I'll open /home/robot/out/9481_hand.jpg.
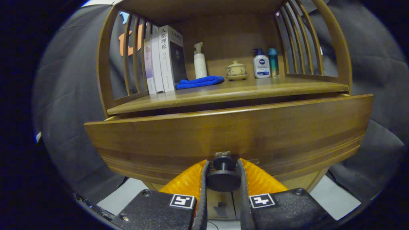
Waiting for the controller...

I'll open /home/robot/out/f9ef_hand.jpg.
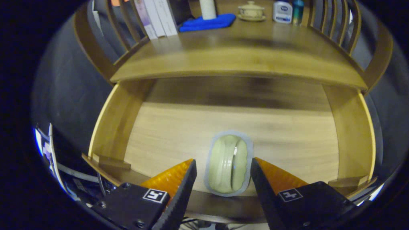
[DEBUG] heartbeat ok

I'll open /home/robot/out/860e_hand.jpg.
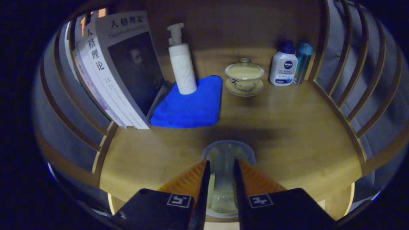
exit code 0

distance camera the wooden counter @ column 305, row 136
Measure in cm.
Roughly 17 centimeters.
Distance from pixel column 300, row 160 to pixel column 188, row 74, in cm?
Straight line: 28 centimeters.
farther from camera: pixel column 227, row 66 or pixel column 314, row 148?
pixel column 227, row 66
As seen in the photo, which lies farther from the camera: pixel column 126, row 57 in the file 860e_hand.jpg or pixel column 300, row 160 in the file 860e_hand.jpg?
My answer is pixel column 126, row 57 in the file 860e_hand.jpg.
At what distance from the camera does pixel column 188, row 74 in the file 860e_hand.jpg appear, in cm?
Roughly 27 centimeters.
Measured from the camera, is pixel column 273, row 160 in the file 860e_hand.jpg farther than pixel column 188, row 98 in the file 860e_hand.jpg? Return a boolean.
False
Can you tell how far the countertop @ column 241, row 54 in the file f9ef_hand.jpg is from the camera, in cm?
Looks like 17 centimeters.
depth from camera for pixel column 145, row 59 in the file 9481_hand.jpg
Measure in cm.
The depth is 38 centimeters.
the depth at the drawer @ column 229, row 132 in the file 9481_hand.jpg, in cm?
About 15 centimeters.
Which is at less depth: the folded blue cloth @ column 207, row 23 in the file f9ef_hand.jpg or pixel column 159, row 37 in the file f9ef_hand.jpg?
The folded blue cloth @ column 207, row 23 in the file f9ef_hand.jpg is closer to the camera.
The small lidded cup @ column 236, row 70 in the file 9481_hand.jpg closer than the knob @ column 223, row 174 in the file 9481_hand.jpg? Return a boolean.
False
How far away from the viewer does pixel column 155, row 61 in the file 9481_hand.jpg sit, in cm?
Close to 37 centimeters.
